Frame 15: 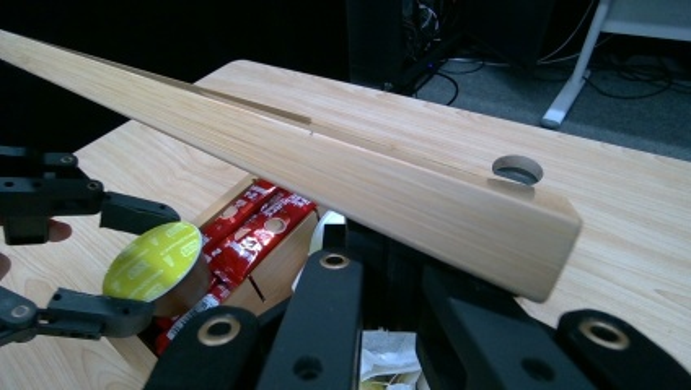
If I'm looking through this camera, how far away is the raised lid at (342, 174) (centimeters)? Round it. 7 cm
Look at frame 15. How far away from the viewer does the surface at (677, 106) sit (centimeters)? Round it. 138 cm
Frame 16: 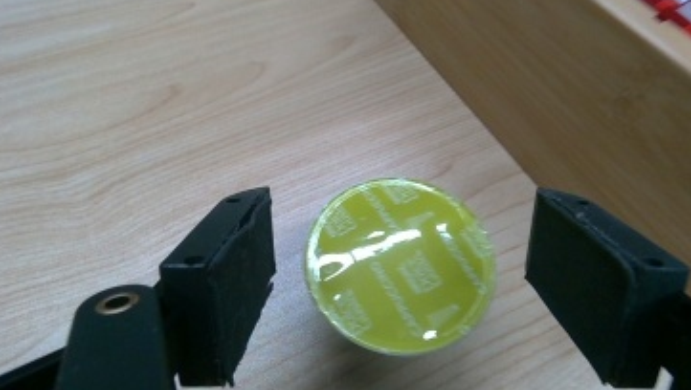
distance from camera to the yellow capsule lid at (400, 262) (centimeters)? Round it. 11 cm
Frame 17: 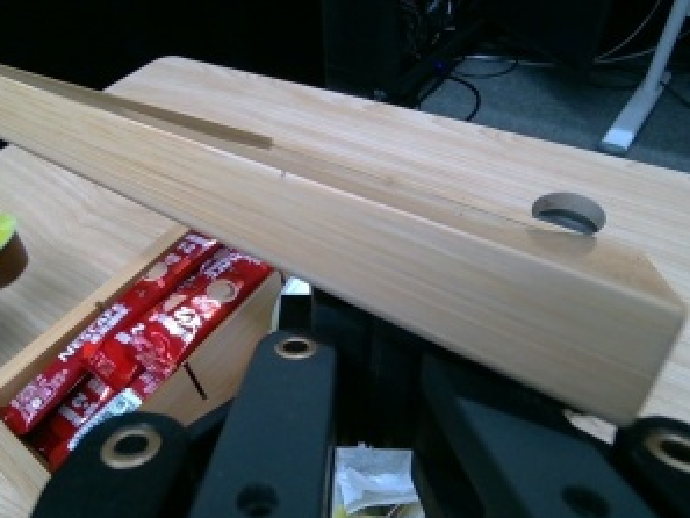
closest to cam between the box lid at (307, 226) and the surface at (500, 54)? the box lid at (307, 226)
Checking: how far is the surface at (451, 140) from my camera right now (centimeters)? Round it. 46 cm
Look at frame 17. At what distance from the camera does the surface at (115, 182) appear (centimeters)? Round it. 9 cm
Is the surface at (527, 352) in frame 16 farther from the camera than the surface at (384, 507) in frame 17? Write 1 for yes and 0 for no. 0
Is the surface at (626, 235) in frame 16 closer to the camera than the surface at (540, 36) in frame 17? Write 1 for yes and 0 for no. 1
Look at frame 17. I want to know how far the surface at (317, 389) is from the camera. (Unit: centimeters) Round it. 6 cm
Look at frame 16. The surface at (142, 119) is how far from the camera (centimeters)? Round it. 19 cm
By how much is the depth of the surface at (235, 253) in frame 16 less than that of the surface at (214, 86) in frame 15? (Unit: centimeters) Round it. 54 cm
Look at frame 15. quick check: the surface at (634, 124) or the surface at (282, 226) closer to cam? the surface at (282, 226)
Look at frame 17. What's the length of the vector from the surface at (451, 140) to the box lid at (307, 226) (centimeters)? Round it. 42 cm
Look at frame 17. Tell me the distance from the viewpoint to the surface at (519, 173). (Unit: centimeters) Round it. 42 cm
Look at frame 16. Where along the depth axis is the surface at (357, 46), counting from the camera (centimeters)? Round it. 22 cm
